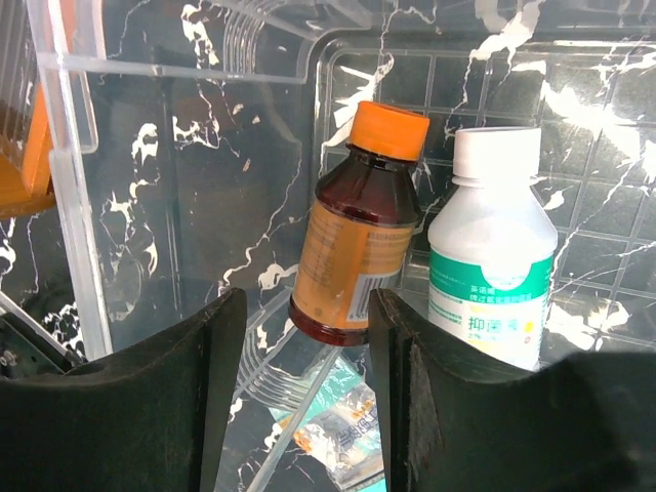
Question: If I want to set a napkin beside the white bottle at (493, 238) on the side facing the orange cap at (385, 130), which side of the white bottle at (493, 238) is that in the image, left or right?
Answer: left

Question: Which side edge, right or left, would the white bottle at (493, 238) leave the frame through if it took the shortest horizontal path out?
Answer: right

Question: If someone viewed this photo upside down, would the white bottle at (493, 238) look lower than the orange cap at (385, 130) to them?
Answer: no

